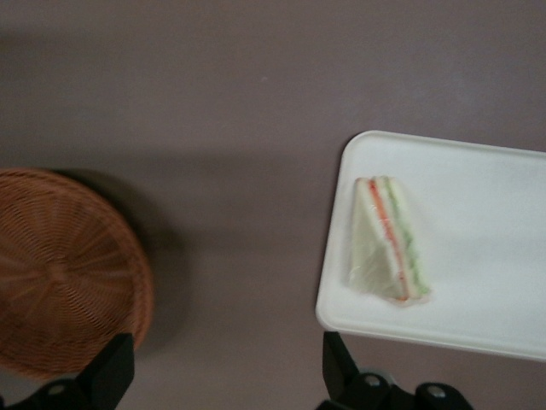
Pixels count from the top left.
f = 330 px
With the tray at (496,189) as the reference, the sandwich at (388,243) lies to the left in the picture.
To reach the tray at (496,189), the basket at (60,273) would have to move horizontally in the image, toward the right.
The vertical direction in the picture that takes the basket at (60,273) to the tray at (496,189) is up.
